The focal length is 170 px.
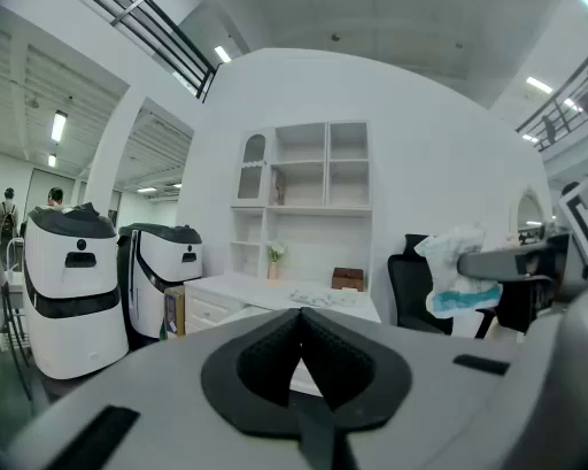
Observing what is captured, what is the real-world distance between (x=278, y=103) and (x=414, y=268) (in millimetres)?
1820

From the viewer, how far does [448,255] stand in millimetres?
163

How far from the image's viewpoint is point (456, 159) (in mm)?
952

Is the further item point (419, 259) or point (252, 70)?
point (252, 70)

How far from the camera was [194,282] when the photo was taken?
923mm

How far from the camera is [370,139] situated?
3.177ft

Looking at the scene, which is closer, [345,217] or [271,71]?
[345,217]

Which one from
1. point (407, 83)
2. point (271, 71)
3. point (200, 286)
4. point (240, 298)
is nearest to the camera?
point (240, 298)

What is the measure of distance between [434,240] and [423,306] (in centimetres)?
102.3

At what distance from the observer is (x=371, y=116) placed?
117.3 centimetres

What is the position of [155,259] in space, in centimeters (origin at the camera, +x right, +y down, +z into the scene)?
(-96.8, 17.5, 103.1)

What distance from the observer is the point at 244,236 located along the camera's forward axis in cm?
138.0

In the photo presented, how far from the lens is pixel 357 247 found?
117.5 cm

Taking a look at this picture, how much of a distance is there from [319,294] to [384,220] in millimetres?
717

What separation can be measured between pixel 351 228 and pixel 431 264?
1.055 meters

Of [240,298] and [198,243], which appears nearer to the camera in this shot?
[240,298]

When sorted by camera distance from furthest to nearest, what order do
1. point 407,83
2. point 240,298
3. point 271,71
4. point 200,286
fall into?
point 271,71 > point 407,83 > point 200,286 > point 240,298

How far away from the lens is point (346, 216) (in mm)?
1196

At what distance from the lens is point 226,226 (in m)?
1.501

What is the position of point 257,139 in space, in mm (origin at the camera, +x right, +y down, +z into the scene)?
(-280, -726, 1202)

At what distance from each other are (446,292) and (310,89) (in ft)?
6.223

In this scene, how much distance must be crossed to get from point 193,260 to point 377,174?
5.187ft

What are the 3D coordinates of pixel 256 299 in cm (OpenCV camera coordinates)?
(-17.4, 30.0, 77.4)
